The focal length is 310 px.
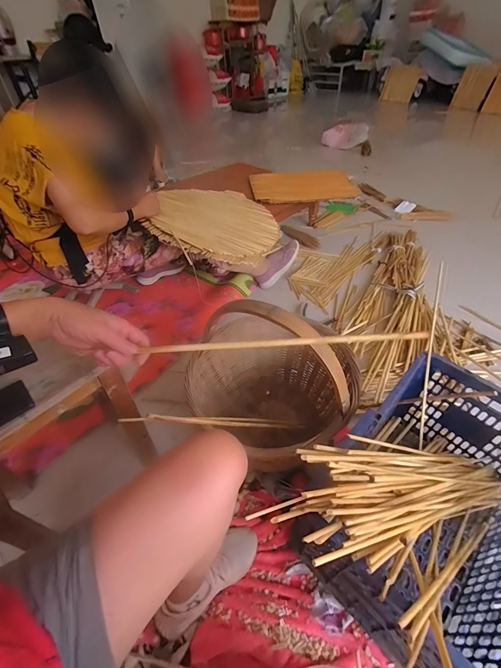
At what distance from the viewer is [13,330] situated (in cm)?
39.6

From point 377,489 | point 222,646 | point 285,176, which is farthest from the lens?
point 285,176

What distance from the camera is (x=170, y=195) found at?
4.614 feet

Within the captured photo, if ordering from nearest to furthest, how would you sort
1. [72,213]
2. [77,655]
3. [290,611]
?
[77,655] < [290,611] < [72,213]

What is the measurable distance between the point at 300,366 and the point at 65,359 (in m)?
0.645

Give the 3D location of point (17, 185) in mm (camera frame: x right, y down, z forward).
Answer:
(-678, -432, 901)

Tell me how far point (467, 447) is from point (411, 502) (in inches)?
16.11

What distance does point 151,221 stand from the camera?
115.0cm

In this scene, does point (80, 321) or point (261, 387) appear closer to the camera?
point (80, 321)

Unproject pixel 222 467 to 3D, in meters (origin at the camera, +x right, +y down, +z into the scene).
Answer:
(-0.036, 0.172, 0.399)

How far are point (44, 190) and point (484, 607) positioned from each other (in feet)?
4.469

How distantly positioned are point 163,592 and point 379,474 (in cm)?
37.1

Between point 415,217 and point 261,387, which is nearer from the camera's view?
point 261,387

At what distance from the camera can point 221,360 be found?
3.025ft

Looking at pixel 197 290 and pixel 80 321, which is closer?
pixel 80 321

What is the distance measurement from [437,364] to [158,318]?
3.278 feet

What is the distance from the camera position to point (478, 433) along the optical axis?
2.462 feet

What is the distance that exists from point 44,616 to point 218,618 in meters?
0.401

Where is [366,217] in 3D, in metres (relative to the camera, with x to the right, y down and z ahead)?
(0.741, -0.741, 1.980)

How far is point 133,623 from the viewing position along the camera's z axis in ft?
1.222

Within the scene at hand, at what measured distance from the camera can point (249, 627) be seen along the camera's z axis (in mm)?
601

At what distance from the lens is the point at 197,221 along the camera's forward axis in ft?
4.157

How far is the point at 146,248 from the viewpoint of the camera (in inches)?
47.10
